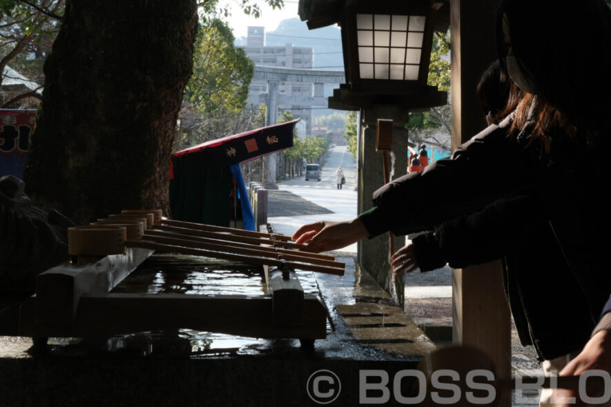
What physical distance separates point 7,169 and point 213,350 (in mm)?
12203

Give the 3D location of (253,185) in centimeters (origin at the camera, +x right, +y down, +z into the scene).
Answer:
(-131, -46, 1622)

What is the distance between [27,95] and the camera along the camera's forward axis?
15023 mm

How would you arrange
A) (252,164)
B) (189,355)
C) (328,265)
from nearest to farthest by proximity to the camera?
(189,355) → (328,265) → (252,164)

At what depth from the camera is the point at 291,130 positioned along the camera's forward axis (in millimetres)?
12534

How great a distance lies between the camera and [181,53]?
5.47m

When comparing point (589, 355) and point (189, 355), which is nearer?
point (589, 355)

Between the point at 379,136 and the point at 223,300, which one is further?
the point at 379,136

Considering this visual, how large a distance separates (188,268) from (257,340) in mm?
1268

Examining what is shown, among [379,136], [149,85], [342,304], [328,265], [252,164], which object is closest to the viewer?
[328,265]

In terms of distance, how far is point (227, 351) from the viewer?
2127mm

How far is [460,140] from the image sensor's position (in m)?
3.00

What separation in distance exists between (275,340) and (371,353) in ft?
1.17

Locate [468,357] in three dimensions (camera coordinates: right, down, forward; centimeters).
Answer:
(29, 27, 112)

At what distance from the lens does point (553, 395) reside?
813 millimetres

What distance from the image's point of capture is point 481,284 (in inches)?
115

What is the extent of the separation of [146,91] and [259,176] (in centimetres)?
3676

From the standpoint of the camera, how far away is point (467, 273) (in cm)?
291

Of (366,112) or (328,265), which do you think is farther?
(366,112)

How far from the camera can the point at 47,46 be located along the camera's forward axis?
2062cm

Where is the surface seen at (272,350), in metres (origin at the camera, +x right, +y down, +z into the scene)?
(-0.11, 0.49, 2.14)

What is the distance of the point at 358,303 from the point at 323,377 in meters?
1.05

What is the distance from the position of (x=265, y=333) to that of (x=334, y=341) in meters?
0.31
